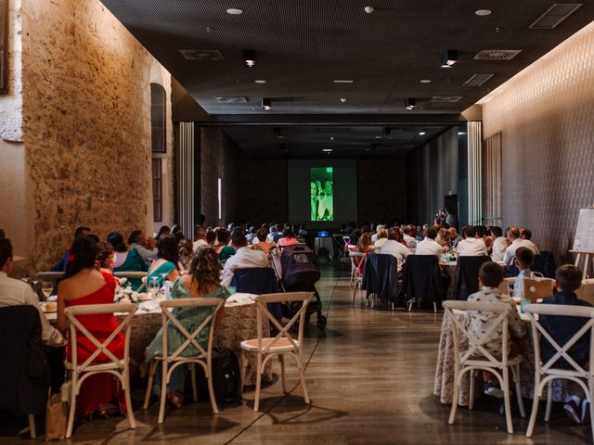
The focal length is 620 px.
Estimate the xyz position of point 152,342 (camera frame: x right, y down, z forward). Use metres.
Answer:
(-1.05, 0.87, 4.49)

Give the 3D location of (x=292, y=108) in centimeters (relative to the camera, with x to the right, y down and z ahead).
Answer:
(-10, -269, 1466)

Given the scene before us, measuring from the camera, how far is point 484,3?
7.37 metres

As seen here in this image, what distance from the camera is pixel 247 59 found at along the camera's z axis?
967 cm

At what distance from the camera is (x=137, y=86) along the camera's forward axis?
35.3 ft

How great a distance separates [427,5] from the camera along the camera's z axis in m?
7.40

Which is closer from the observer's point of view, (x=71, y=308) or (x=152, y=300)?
(x=71, y=308)

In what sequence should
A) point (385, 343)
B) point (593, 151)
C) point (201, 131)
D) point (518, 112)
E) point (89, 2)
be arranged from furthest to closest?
1. point (201, 131)
2. point (518, 112)
3. point (593, 151)
4. point (89, 2)
5. point (385, 343)

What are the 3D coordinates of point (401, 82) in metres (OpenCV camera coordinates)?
(1.98, -2.67, 11.75)

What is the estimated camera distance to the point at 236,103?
13.8 m

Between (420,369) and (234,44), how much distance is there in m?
5.77

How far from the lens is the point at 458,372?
4207 mm

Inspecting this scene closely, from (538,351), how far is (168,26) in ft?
21.6

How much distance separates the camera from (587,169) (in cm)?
997

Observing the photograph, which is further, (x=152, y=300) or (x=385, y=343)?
(x=385, y=343)

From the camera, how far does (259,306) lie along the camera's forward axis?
14.3ft

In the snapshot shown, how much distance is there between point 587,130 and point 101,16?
7706mm

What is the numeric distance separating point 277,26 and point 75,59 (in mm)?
2651

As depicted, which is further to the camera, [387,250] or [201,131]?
[201,131]

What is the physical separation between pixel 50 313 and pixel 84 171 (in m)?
3.97

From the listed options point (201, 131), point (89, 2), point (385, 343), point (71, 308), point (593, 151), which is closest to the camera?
point (71, 308)

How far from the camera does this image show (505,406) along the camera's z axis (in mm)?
4062

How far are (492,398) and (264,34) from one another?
5.99 metres
